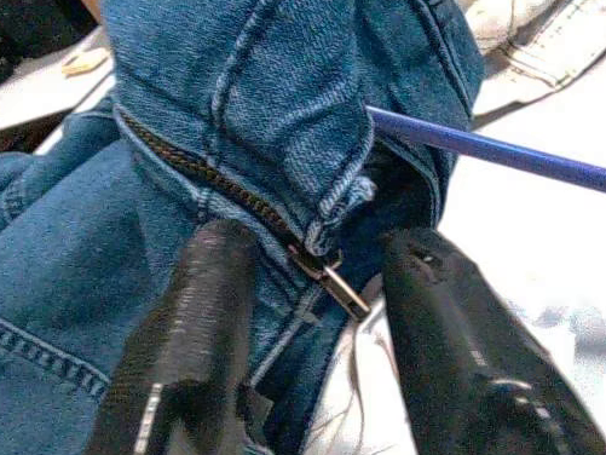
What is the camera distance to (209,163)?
0.10 meters

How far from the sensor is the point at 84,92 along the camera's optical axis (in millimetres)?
731

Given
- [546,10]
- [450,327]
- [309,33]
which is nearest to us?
[450,327]

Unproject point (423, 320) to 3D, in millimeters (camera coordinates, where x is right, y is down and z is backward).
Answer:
(18, 14, -75)

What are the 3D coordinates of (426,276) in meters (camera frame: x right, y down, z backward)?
(0.019, 0.008, -0.078)

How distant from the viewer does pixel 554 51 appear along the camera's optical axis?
295 millimetres

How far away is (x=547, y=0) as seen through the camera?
284 millimetres

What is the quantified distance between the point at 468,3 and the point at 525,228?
158mm

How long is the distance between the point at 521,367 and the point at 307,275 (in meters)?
0.06

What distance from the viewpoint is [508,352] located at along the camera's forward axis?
6.4cm

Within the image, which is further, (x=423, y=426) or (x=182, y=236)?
(x=182, y=236)

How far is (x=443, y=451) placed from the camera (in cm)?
6.9

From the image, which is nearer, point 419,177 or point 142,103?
point 142,103

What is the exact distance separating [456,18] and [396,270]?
94mm

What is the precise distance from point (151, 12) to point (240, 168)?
0.123ft

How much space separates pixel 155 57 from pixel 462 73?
0.09m

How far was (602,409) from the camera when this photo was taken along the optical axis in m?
0.17

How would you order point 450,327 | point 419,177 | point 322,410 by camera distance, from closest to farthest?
point 450,327 → point 419,177 → point 322,410

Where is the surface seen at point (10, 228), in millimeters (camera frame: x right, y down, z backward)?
(-118, 0, -191)

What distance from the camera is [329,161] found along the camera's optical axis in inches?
3.82

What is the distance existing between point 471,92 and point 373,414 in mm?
125

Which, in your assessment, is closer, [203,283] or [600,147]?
[203,283]

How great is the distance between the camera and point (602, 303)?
0.20m
